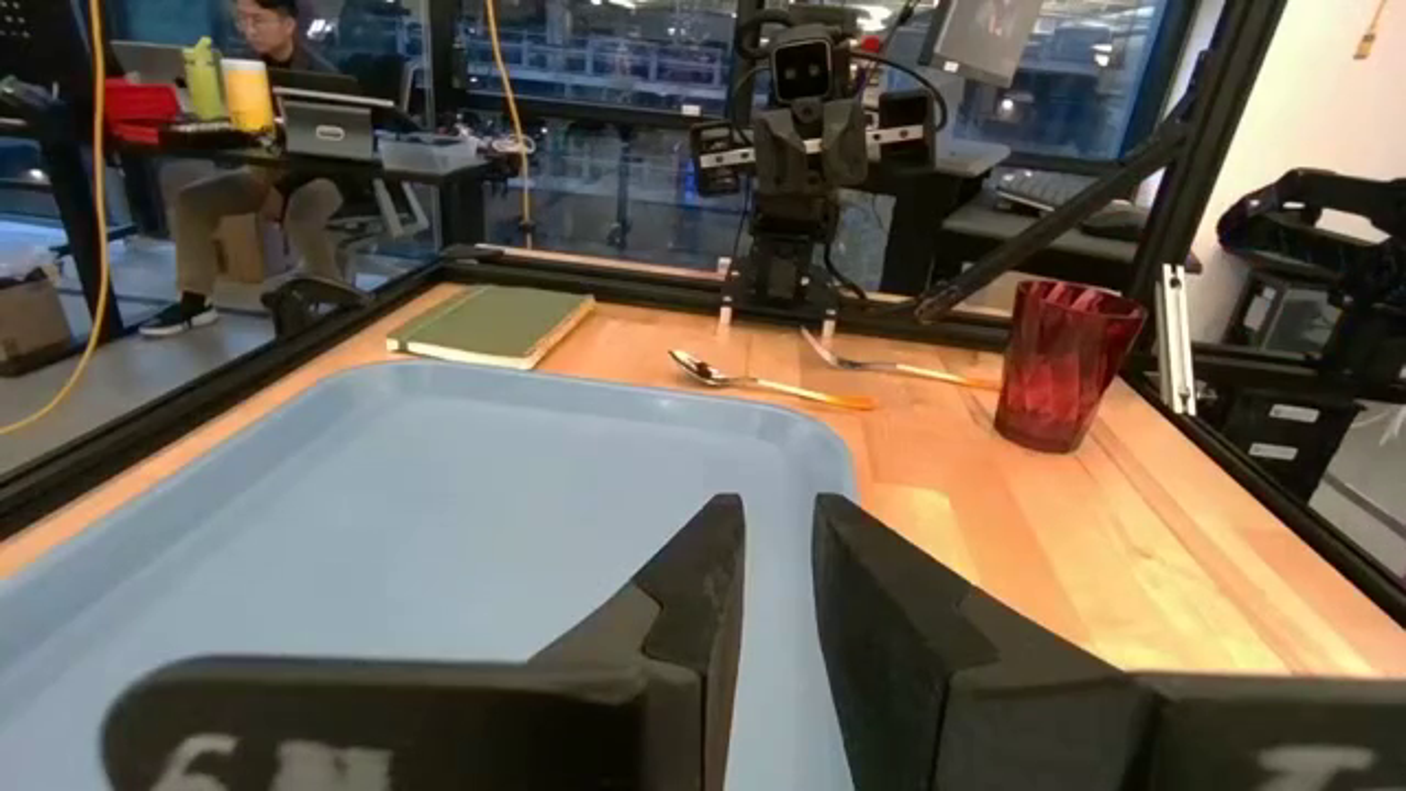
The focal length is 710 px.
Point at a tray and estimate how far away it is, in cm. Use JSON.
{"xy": [422, 517], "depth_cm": 37.9}
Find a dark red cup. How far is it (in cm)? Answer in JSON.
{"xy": [1077, 321], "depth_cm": 50.1}
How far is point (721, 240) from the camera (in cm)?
347.8
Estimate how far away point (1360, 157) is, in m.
2.536
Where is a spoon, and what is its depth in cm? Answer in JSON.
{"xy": [706, 374], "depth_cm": 59.3}
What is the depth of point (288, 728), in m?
0.036
